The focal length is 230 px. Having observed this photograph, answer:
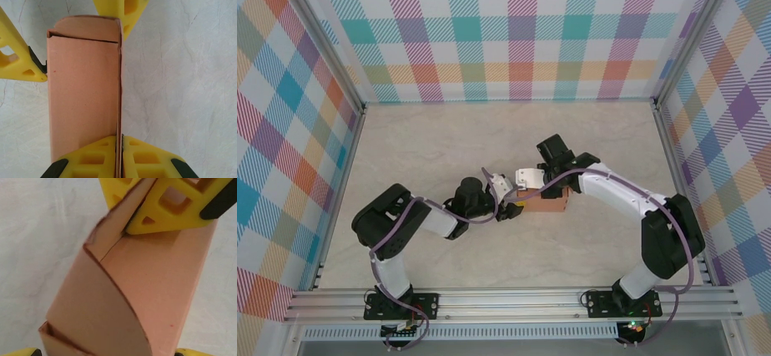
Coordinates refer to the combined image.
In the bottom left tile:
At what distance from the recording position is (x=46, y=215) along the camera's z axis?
315 mm

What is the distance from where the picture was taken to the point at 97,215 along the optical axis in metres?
0.321

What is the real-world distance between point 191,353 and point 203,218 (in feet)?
0.164

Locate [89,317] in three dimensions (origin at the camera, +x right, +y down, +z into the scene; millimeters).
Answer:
(-8, 14, 61)

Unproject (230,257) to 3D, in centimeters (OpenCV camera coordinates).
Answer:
(12.8, -1.0, 26.3)

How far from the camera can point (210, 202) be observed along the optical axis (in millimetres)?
81

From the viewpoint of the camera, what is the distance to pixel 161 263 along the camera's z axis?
92 millimetres

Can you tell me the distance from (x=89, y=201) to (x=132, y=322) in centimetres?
32.2

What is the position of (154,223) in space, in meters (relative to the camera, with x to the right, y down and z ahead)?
(0.015, -0.018, 0.097)

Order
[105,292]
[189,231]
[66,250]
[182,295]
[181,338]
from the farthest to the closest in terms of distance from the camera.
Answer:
[66,250]
[181,338]
[189,231]
[182,295]
[105,292]

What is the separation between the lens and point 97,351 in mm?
67

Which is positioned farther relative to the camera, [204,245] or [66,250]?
[66,250]

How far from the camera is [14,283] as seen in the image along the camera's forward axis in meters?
0.215

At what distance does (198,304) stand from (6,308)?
0.174 m

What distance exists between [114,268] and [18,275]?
168 mm

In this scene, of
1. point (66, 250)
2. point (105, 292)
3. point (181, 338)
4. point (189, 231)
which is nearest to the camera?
point (105, 292)

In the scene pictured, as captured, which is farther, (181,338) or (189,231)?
(181,338)

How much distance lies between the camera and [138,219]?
0.099m

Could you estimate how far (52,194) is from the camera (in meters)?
0.364

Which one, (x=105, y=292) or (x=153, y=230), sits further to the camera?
(x=153, y=230)

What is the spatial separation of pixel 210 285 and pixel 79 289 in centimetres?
20.0

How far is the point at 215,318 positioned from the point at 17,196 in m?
0.332

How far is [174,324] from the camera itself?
0.072 meters
